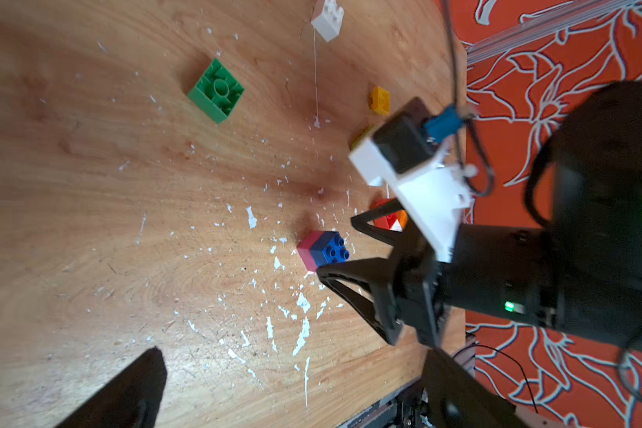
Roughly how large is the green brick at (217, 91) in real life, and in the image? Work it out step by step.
Actual span ~ 3.8 cm
Edge pixels: (201, 109), (232, 76)
Span in pixels = sqrt((232 - 201)**2 + (109 - 76)**2) = 45 px
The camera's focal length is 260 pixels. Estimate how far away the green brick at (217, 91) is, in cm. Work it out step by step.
Depth = focal length * actual span / span in pixels = 260 * 3.8 / 45 = 22.0 cm
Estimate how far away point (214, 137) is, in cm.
23.1
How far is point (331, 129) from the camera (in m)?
0.334
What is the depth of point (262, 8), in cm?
26.9
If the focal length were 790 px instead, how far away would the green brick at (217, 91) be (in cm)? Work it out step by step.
Depth = focal length * actual span / span in pixels = 790 * 3.8 / 45 = 66.7 cm
